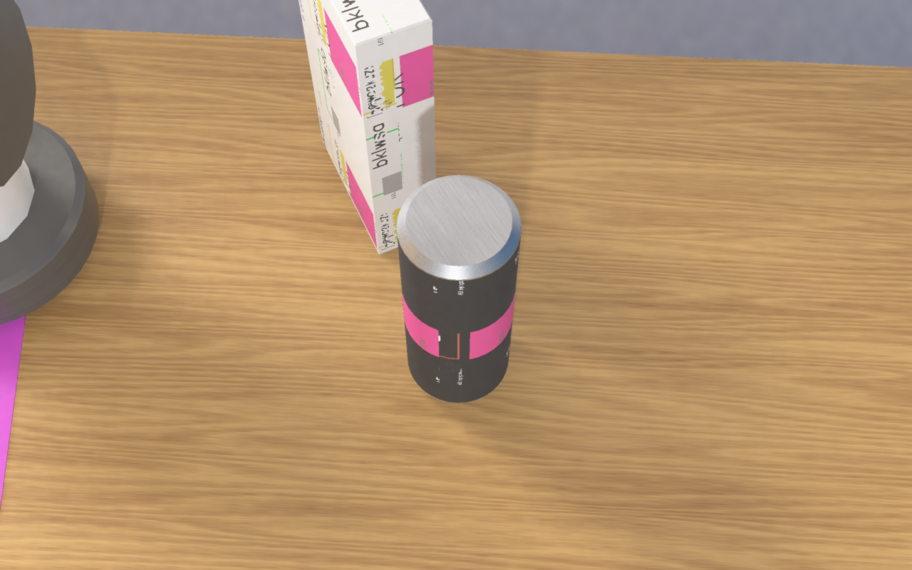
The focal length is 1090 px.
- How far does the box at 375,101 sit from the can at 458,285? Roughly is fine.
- about 102 mm
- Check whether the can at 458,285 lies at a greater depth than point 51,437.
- no
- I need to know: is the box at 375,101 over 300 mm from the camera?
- yes
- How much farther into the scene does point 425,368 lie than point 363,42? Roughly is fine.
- about 73 mm
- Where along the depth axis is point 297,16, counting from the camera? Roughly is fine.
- about 907 mm
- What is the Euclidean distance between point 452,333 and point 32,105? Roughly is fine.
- about 242 mm
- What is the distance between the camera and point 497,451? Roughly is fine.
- about 549 mm
